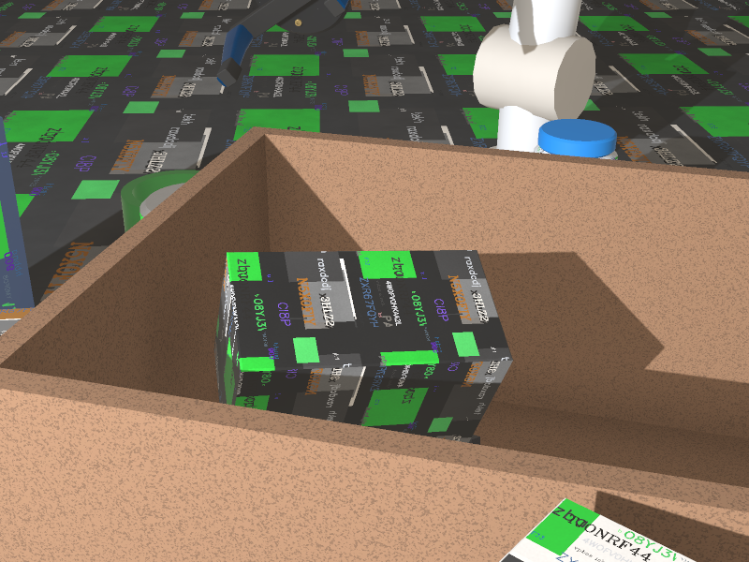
Depth to pixel 702,186, please.
[1] 21 inches [2] 45 inches [3] 214 inches [4] 99 inches
1
I'd like to know the distance between pixel 259,168 and the box at 362,338.
[1] 8 inches [2] 16 inches
1
By what amount is pixel 556,268 deeper than the box at 362,338?
[1] 4 inches [2] 9 inches [3] 6 inches
3
Measure the straight-line distance from pixel 493,346 to pixel 301,31.
[1] 25 inches [2] 14 inches
2
Report the point-to-point distance between pixel 702,186 and pixel 588,422.
[1] 7 inches [2] 4 inches [3] 3 inches [4] 11 inches
1
How far does the camera sit from pixel 170,324?
[1] 13 inches [2] 19 inches [3] 41 inches [4] 28 inches
2
